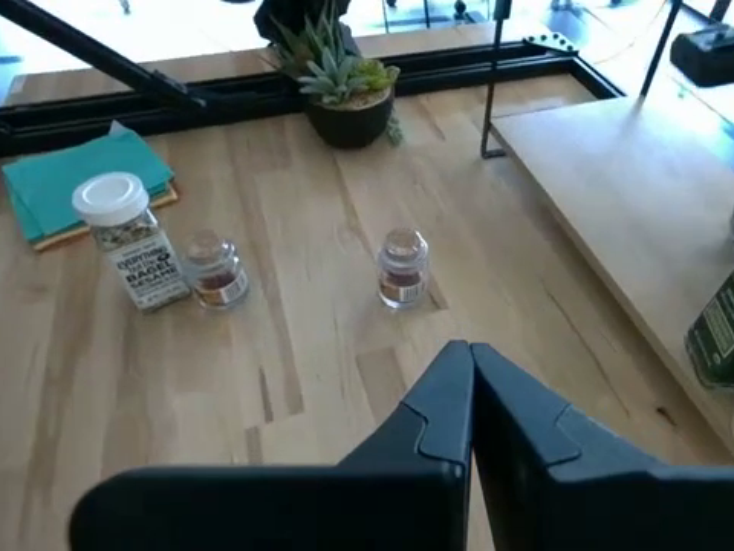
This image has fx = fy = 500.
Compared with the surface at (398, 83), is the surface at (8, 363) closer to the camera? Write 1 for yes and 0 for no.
1
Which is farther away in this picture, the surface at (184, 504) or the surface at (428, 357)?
surface at (428, 357)
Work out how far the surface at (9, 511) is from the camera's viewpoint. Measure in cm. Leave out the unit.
32.6
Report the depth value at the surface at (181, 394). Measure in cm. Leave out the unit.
37.2
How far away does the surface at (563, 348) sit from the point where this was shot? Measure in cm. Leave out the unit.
37.5
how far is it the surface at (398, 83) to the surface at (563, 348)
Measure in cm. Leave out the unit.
40.8
